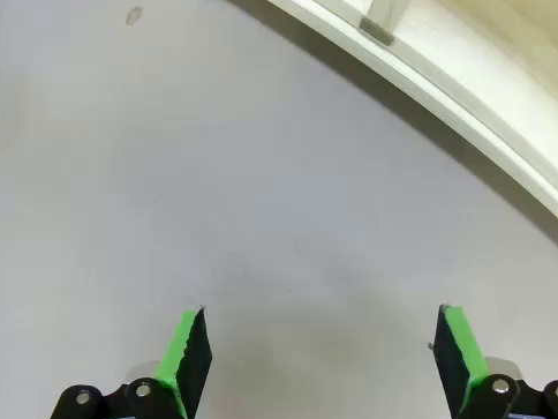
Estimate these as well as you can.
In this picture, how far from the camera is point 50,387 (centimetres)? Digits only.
23
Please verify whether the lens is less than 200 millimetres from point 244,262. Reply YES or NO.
NO
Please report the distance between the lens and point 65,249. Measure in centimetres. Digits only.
25
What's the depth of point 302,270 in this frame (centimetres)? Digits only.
25
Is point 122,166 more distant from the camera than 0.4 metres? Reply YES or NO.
NO
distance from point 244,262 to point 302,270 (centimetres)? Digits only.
4
